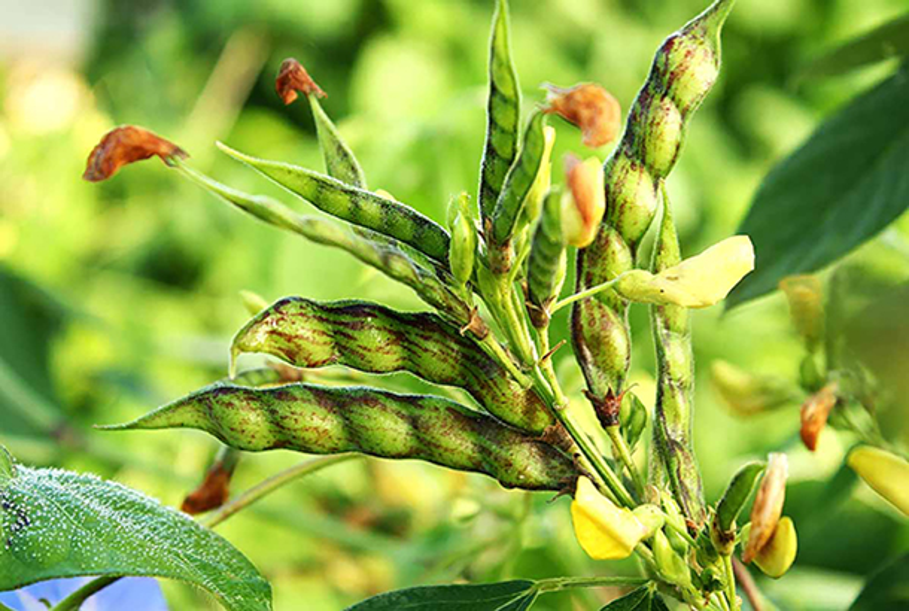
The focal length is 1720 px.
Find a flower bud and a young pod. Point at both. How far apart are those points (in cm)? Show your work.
Flower bud: at (693, 276), depth ~ 22.8 cm
Young pod: at (365, 429), depth ~ 23.4 cm
Gap in the image plane ~ 4.8 cm
Depth gap = 23.4 - 22.8 = 0.6 cm
Distance = sqrt(gap in the image plane**2 + depth gap**2) = sqrt(4.8**2 + 0.6**2) = 4.8 cm
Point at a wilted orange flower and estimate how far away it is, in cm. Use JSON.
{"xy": [127, 151], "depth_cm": 23.5}
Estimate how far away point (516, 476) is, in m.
0.234
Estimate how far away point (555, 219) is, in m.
0.213
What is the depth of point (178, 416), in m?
0.234
